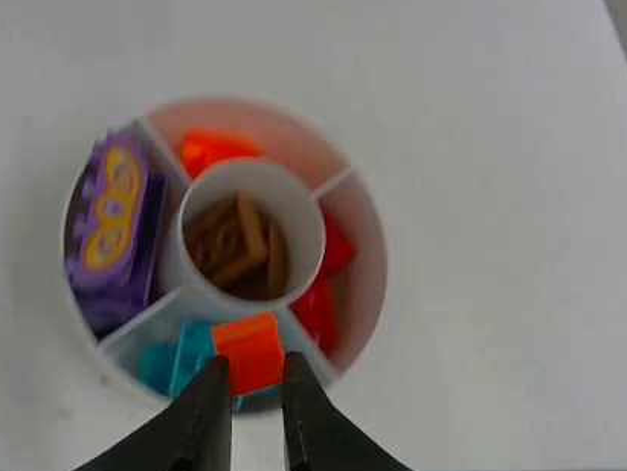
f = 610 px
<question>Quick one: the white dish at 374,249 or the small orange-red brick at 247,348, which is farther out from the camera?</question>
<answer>the white dish</answer>
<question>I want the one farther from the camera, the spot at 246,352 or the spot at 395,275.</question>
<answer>the spot at 395,275</answer>
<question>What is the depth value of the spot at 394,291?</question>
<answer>39.2 cm</answer>
